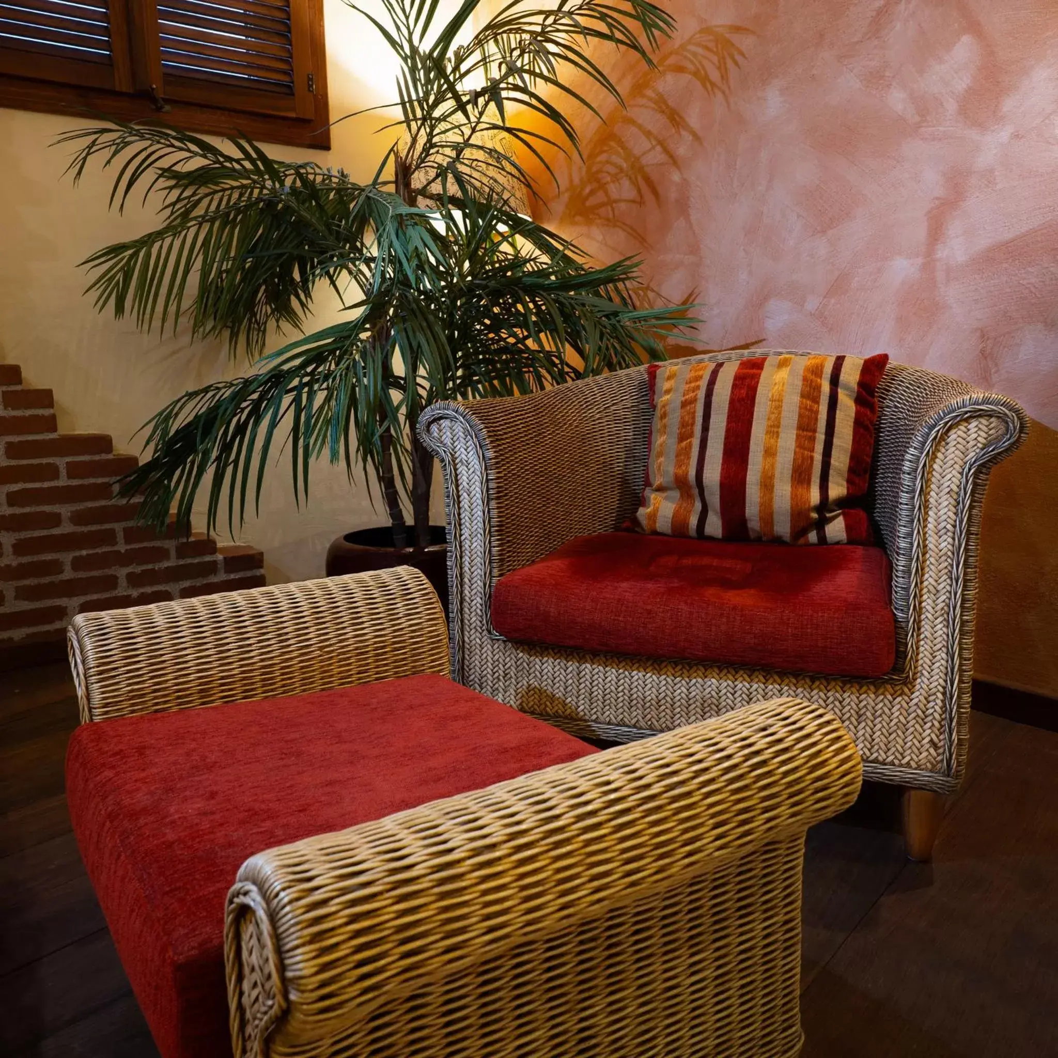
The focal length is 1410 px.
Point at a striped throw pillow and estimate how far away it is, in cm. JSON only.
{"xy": [761, 449], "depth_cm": 233.7}
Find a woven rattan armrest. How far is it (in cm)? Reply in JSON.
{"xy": [258, 642], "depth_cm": 186.5}
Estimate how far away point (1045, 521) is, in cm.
258.0
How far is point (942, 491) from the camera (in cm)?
201.5
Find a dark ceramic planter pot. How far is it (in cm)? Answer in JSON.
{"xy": [389, 556], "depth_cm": 283.9}
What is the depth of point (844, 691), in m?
2.040
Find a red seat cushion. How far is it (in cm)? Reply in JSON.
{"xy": [708, 602], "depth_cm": 207.6}
